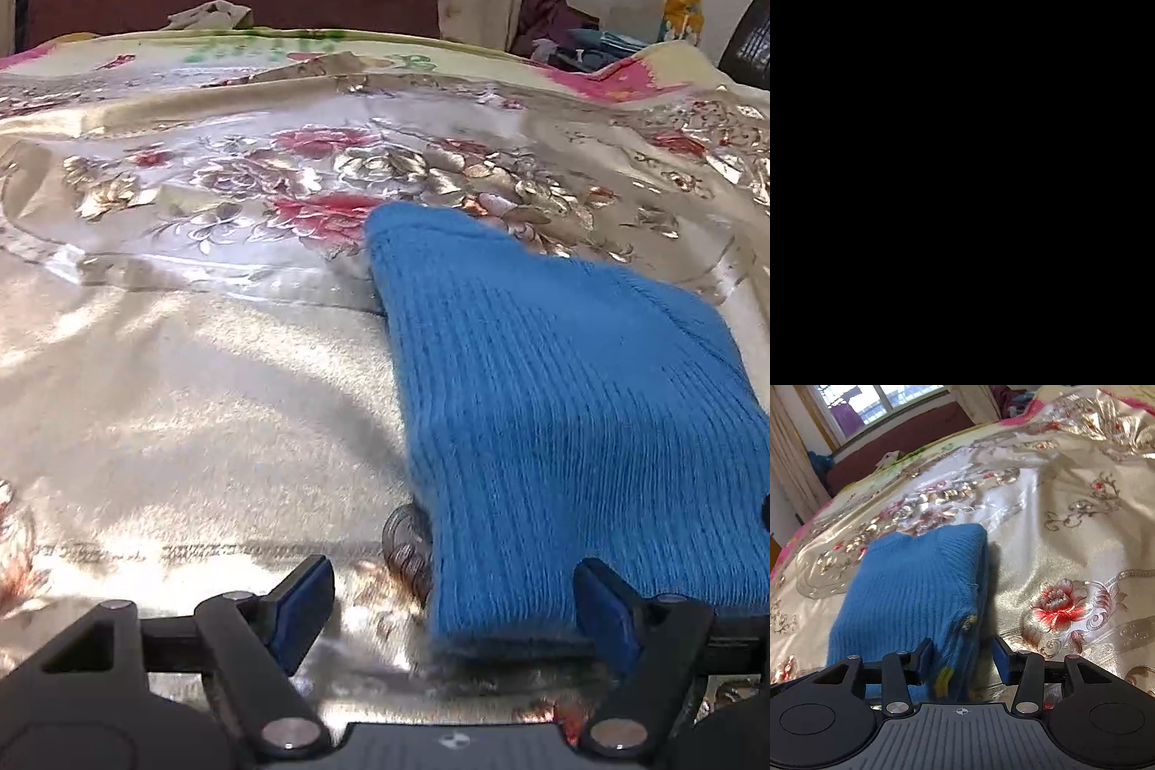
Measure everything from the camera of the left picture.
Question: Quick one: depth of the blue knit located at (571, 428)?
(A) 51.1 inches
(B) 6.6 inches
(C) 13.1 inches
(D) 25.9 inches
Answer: B

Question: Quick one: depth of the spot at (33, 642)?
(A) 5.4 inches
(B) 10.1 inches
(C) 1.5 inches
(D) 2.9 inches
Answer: A

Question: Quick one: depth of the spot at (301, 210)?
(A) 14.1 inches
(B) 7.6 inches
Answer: A

